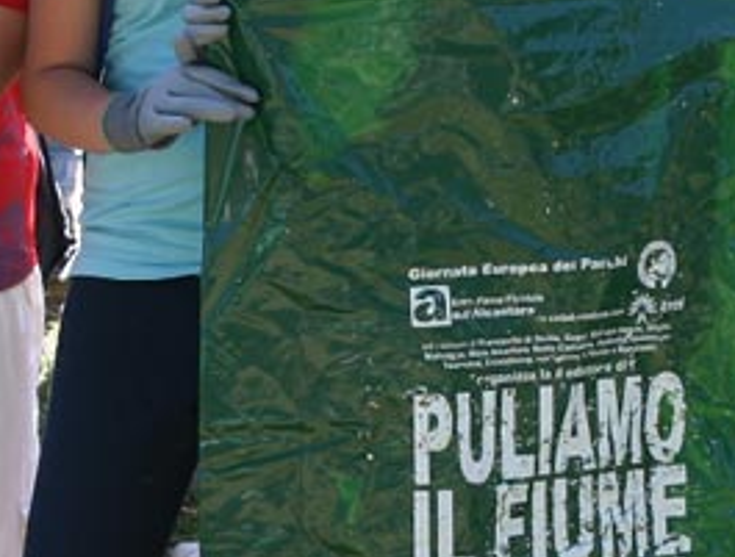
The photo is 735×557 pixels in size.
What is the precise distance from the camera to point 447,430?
8.17ft

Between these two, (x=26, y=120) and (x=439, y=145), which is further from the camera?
(x=26, y=120)

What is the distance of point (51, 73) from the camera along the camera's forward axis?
8.58 ft

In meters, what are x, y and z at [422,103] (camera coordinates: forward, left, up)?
(2.45, -0.07, 0.21)

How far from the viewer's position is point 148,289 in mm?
2651

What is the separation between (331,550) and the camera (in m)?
2.51

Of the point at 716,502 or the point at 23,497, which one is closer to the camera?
the point at 716,502

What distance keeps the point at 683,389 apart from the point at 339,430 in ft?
1.38

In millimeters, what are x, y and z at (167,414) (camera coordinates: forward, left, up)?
(2658, 253, -172)

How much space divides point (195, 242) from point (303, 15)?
1.21ft

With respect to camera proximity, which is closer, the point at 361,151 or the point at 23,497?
the point at 361,151

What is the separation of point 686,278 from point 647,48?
283mm

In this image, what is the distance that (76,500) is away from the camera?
265 centimetres

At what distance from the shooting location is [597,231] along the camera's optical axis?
247 centimetres

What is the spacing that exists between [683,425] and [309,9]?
26.8 inches

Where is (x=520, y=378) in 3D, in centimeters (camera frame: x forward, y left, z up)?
(248, -18, -12)

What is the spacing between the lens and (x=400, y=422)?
249 cm

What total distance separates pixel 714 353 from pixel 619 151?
0.91 feet

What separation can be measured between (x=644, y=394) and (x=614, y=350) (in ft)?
0.23

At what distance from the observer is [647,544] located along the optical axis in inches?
100

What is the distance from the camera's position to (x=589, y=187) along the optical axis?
2468 millimetres
